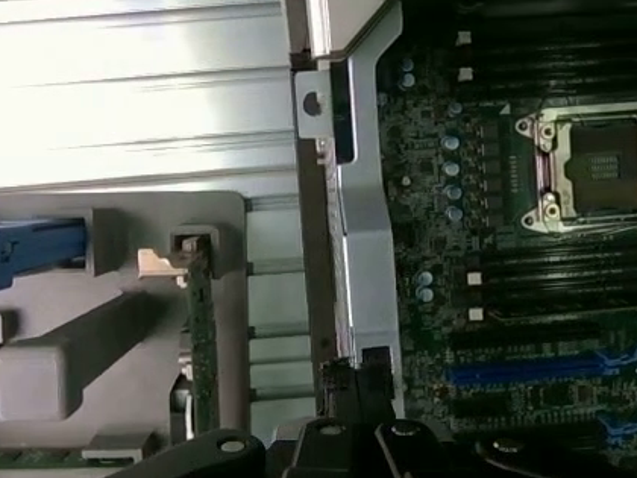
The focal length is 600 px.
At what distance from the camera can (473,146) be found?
34.8 cm

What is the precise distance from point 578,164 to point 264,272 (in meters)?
0.199

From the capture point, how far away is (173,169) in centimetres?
36.8

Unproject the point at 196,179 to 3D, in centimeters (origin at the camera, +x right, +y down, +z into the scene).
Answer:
(-7.5, -3.7, 36.8)

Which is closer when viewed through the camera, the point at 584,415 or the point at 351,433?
the point at 351,433

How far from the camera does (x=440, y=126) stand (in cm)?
34.7

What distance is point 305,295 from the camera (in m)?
0.373

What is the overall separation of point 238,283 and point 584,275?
0.208 metres

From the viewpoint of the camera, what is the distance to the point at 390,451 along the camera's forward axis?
0.107 m

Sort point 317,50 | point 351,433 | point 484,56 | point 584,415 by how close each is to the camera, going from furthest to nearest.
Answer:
point 584,415, point 484,56, point 317,50, point 351,433

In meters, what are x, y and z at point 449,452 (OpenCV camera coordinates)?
(0.023, 0.038, 0.108)

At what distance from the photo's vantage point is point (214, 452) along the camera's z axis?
3.95 inches

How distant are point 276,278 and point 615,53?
242 mm

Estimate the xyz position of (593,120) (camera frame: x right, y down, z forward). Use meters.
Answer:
(0.162, -0.070, 0.346)

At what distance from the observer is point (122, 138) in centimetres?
36.7

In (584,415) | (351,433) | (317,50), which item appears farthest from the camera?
(584,415)

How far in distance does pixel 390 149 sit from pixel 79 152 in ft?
0.627

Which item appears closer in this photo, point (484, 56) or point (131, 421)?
point (484, 56)

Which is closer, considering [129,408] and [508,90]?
[508,90]

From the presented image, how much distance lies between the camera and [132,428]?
37.4 centimetres

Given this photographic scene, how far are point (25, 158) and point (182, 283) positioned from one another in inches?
6.20

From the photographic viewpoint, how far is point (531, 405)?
0.361m

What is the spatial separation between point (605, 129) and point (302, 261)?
7.76 inches
